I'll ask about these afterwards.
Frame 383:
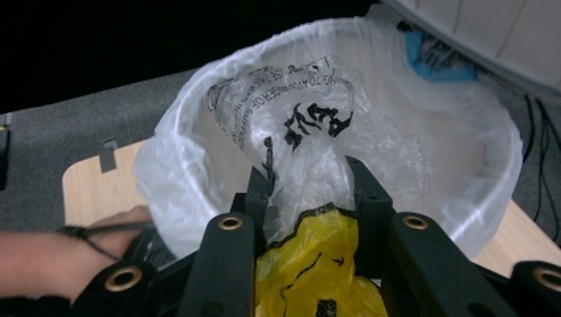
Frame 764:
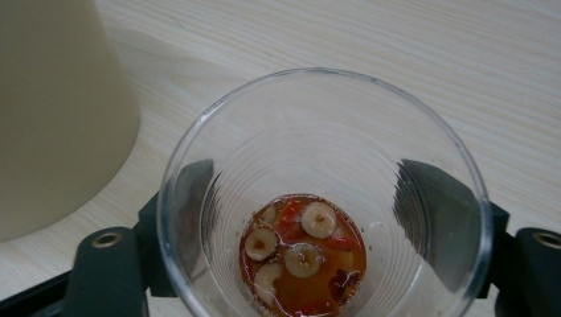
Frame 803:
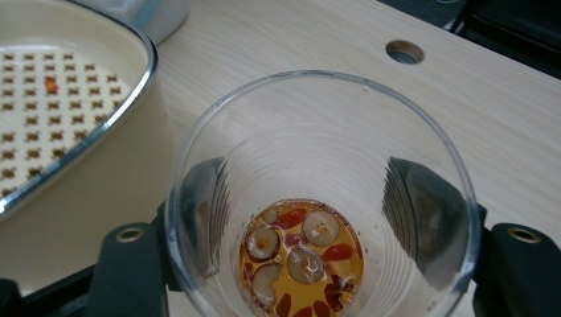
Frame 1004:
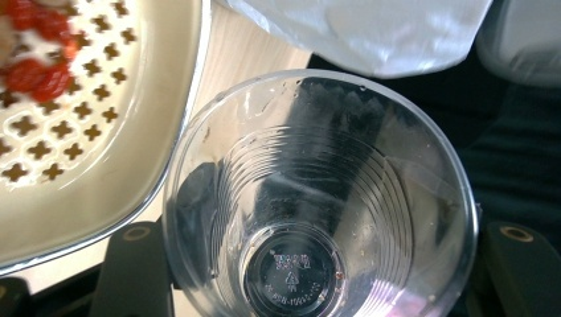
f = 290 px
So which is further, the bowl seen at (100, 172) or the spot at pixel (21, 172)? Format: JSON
{"result": "bowl seen at (100, 172)"}
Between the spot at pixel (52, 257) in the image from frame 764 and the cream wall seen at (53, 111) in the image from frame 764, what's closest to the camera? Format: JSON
{"result": "cream wall seen at (53, 111) in the image from frame 764"}
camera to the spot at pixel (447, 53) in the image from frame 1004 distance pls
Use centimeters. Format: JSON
{"result_cm": 19.5}
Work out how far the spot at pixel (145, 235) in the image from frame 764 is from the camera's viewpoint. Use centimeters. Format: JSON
{"result_cm": 7.1}
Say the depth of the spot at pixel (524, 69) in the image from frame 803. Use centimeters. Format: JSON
{"result_cm": 35.7}
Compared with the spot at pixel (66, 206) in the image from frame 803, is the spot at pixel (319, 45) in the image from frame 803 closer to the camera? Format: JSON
{"result": false}
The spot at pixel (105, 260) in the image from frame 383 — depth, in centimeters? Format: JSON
{"result_cm": 24.5}
